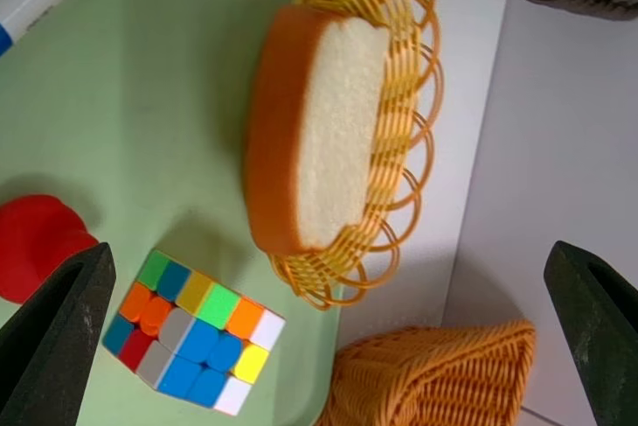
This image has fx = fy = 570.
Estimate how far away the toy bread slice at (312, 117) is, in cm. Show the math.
Physical span ~ 9.2 cm
Edge pixels: (292, 255), (328, 12)
Apparent span = sqrt((328 - 292)**2 + (255 - 12)**2) = 246 px
Distance from the camera = focal length * physical span / apparent span = 570 * 9.2 / 246 = 21.3 cm
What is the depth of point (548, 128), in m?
0.426
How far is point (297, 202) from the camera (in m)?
0.217
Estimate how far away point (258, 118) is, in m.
0.207
